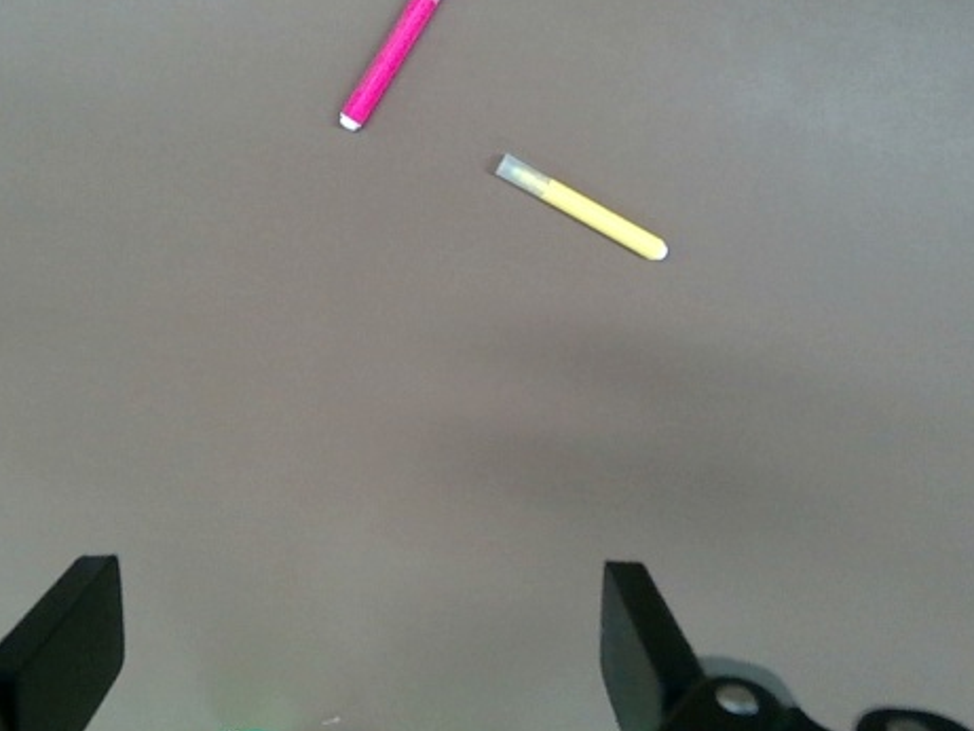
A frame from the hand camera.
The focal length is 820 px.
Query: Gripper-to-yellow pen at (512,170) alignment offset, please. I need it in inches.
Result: Right 2.9 inches; up 3.6 inches.
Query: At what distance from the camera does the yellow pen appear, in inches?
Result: Around 21.9 inches.
